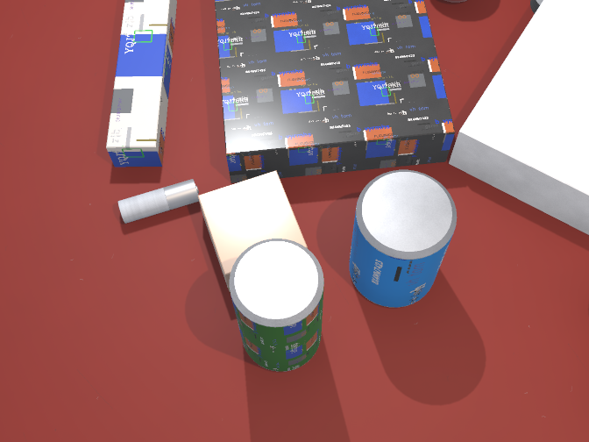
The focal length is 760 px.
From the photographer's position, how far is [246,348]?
1.990ft

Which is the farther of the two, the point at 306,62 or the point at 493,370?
the point at 306,62

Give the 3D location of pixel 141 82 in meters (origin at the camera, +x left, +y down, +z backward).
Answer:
(0.143, -0.129, -0.705)

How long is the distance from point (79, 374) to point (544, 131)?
44.1 cm

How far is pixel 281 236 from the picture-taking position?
0.629 meters

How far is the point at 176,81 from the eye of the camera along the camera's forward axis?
0.749 m

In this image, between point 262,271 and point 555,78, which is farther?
point 555,78

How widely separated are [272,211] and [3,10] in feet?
1.282

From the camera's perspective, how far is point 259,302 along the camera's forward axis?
0.516 meters

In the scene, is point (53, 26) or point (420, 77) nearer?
point (420, 77)

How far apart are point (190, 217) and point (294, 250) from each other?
6.99 inches

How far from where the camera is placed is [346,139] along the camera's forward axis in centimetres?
65.5

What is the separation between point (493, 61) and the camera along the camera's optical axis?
0.753 m

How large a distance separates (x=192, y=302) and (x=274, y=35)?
10.20 inches

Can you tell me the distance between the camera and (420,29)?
2.320 feet

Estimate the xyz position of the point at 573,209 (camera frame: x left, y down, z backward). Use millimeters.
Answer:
(-237, -10, -650)

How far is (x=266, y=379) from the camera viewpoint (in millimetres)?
616

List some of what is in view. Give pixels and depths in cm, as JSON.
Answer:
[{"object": "battery", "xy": [159, 201], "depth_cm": 66.8}, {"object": "can", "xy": [278, 302], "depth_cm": 51.6}, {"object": "box", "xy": [142, 83], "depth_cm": 70.5}]
